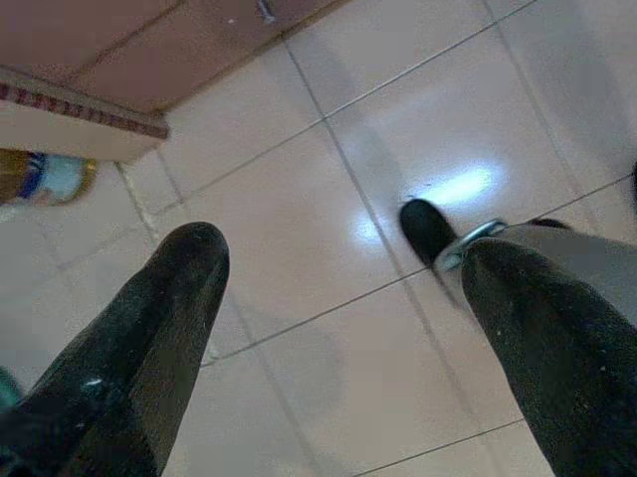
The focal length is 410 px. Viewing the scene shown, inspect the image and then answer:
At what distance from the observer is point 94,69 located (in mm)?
488

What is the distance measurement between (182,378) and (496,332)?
2.61 inches

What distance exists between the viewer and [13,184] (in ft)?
1.956

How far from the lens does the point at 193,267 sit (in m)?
0.080

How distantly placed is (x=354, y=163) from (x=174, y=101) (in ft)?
1.060

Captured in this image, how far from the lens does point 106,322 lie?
0.062 m

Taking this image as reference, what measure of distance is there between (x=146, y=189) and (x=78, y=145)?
0.138 meters

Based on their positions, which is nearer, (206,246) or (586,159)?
(206,246)

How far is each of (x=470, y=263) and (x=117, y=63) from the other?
1.780ft

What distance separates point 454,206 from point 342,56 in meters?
0.294

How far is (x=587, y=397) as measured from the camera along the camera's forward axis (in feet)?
0.203

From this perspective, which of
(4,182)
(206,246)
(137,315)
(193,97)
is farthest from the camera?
(193,97)

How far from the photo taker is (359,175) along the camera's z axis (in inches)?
25.64

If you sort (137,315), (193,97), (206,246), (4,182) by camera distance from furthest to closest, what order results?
(193,97)
(4,182)
(206,246)
(137,315)

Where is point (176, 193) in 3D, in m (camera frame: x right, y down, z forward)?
(-0.249, -0.077, 0.697)

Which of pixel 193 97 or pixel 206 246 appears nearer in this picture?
pixel 206 246

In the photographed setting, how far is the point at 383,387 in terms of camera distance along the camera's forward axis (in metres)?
0.664

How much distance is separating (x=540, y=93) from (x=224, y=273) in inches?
25.56

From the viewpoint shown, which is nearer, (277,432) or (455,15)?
(455,15)

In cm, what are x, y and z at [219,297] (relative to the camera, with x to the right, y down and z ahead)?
(-2.5, 1.4, 9.8)

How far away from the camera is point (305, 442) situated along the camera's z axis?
2.281 ft

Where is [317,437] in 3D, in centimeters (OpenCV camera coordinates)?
(-0.8, 34.2, 69.1)

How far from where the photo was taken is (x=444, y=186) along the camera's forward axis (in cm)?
63.1
